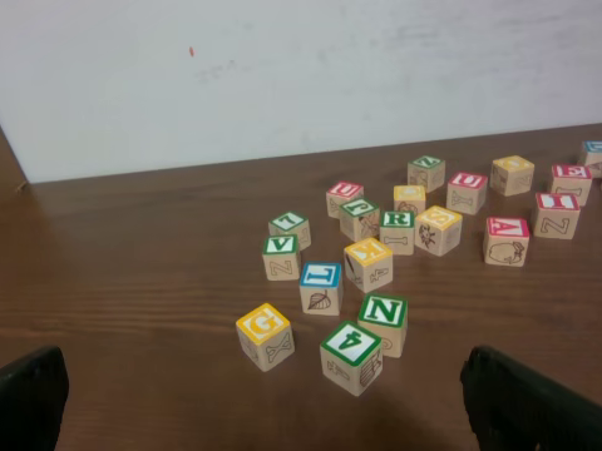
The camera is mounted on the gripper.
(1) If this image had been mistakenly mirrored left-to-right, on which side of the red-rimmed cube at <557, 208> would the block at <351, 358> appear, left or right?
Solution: right
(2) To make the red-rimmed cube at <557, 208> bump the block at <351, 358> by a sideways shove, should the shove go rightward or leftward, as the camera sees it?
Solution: leftward
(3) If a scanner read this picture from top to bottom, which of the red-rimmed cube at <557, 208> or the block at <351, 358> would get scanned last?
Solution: the block
